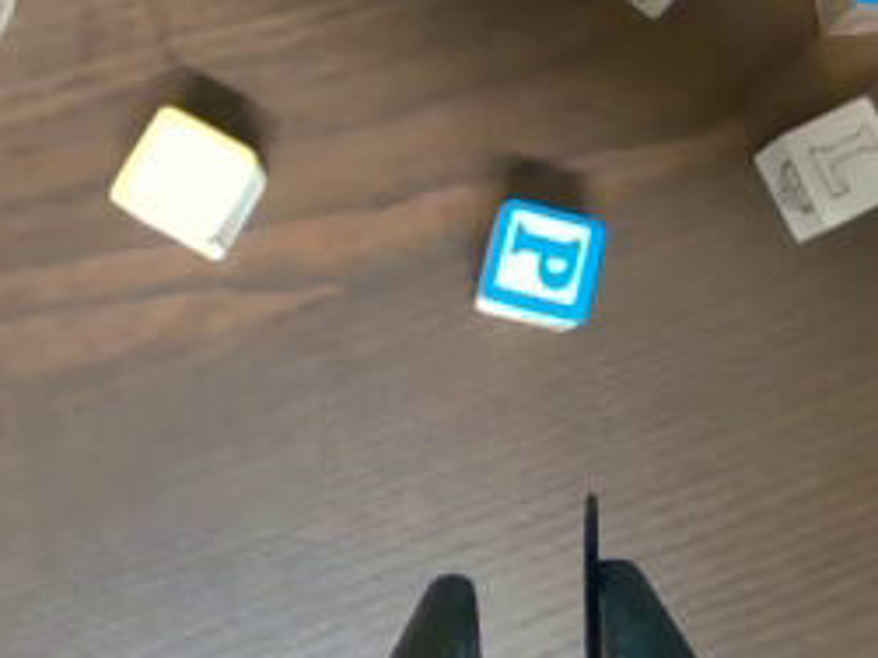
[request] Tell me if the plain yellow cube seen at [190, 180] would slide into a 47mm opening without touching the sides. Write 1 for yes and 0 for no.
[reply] 1
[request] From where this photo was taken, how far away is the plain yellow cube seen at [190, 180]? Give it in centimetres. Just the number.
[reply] 31.4
